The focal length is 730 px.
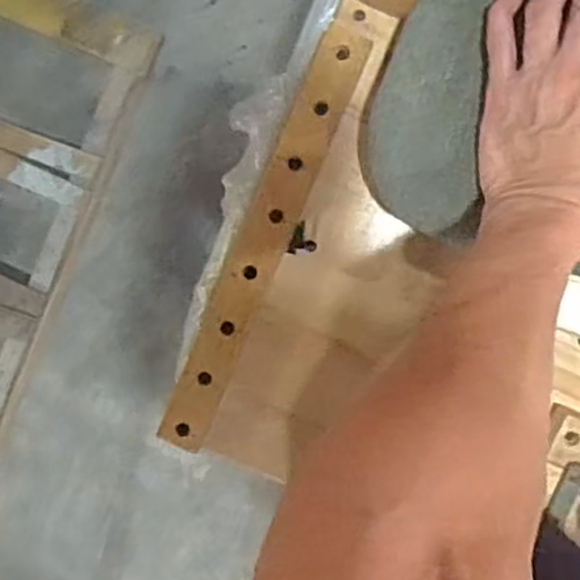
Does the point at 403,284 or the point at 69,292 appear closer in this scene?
the point at 403,284

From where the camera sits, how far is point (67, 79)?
1.288 metres

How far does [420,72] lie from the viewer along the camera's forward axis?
0.428 metres

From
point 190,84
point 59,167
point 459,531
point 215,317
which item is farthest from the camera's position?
point 190,84

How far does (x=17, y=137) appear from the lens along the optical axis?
1.129 meters

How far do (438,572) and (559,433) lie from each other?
299 millimetres

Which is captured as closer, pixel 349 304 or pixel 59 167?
pixel 349 304

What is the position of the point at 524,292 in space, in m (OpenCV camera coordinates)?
(0.100, 0.001, 0.319)

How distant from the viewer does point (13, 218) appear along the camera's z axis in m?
1.286

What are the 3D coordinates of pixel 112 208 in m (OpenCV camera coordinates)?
(-0.304, -0.140, 1.238)

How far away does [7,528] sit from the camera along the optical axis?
4.305 ft

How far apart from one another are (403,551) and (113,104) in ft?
3.430

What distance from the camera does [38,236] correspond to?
1294mm

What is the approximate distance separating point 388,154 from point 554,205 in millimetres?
104

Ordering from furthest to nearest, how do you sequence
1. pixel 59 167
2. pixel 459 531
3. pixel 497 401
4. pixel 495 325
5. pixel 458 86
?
pixel 59 167
pixel 458 86
pixel 495 325
pixel 497 401
pixel 459 531

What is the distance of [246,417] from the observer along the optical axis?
0.513 m

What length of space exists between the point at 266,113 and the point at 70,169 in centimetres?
72.7

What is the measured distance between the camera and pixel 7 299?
1185mm

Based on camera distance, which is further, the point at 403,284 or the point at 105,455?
the point at 105,455

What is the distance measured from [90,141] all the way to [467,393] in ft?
3.285

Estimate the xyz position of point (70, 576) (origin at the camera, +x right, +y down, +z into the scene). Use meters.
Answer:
(-0.411, 0.533, 1.400)

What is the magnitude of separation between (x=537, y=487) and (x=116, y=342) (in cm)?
111.5

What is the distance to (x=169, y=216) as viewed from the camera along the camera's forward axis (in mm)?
1330
